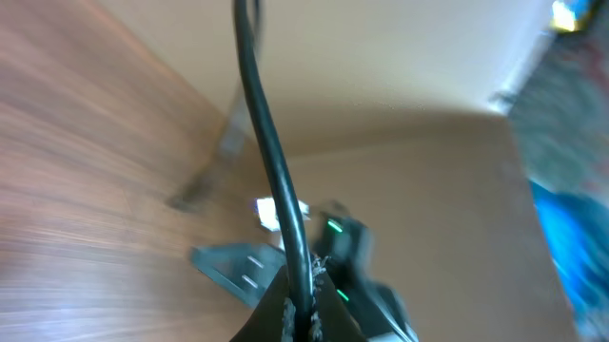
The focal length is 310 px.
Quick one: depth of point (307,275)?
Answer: 7.7 cm
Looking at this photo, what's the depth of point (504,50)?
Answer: 68.5 cm
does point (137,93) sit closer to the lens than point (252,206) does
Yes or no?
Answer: Yes
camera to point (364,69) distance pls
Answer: 72.1 cm
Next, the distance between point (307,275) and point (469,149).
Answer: 101.5 cm
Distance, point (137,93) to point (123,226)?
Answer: 25.8 cm
